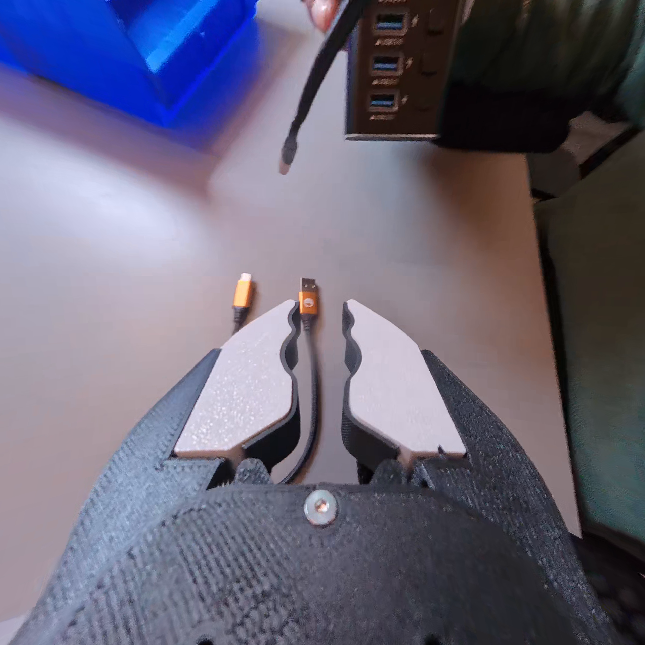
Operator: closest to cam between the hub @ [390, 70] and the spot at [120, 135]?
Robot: The hub @ [390, 70]
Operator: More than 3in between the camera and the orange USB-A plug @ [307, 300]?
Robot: Yep
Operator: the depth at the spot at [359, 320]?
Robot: 11.0cm
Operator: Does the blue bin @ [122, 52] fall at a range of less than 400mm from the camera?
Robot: Yep
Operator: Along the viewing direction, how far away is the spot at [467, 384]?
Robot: 20.9cm
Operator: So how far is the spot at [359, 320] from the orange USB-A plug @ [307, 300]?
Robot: 10.1cm
